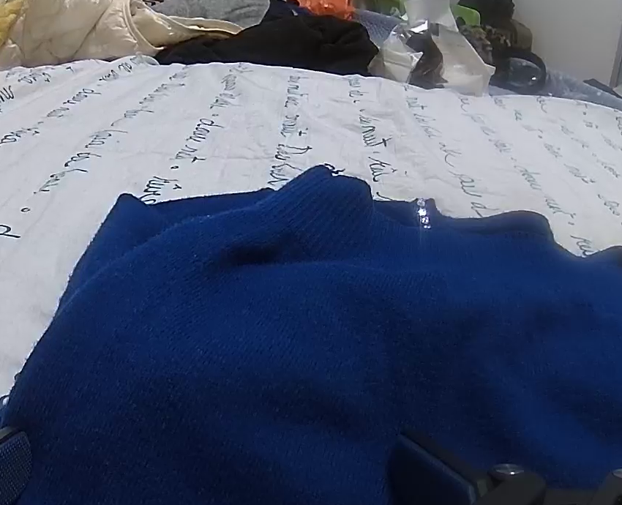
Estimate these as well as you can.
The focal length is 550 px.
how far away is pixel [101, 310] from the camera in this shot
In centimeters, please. 15.2
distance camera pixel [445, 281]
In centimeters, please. 18.3
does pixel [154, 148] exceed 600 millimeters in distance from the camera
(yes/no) No.
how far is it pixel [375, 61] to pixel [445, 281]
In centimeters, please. 63.2
